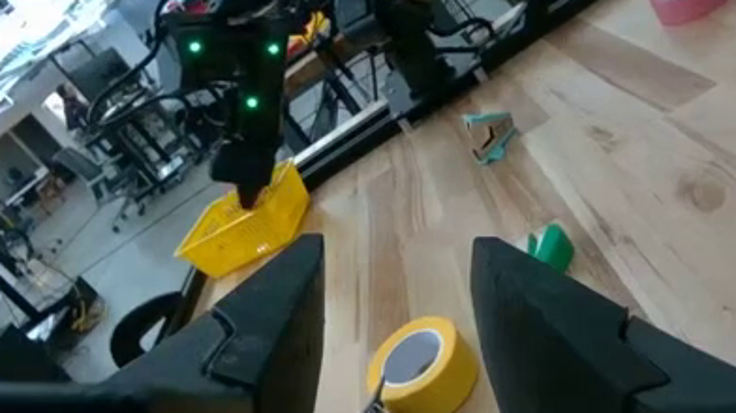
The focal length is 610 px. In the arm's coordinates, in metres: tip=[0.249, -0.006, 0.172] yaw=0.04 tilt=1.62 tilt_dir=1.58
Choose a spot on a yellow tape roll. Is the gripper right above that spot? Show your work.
Yellow tape roll: pixel (425, 359)
Going straight down, the gripper lands: below the picture
Offset right in the picture ≈ -0.066 m
Offset up in the picture ≈ 0.204 m
Picture right, in the arm's axes = (cos(yaw), sin(yaw)) = (cos(0.04), sin(0.04)) = (0.999, 0.040)
Picture up, in the arm's axes = (-sin(yaw), cos(yaw)) = (-0.040, 0.999)
Move = offset right × picture right + offset up × picture up = -0.066 × (0.999, 0.040) + 0.204 × (-0.040, 0.999) = (-0.074, 0.201) m
Goal = tip + move = (0.249, -0.006) + (-0.074, 0.201) = (0.175, 0.195) m
Distance to move = √((-0.074)² + 0.201²) = 0.214 m
Lined up (within 0.02 m)? 0.214 ≥ 0.02, so no
